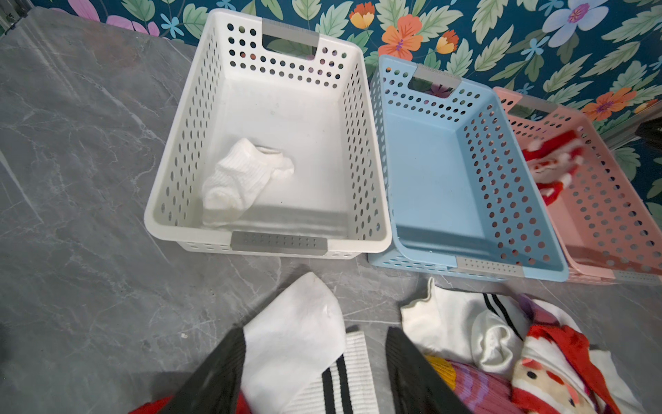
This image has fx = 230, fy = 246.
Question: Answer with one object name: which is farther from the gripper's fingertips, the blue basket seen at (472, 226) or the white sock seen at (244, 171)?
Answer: the blue basket

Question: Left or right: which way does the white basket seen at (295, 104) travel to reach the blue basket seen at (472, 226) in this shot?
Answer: right

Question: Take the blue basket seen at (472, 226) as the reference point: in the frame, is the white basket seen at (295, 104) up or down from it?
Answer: up

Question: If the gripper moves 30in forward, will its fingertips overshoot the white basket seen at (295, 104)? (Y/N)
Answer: Y

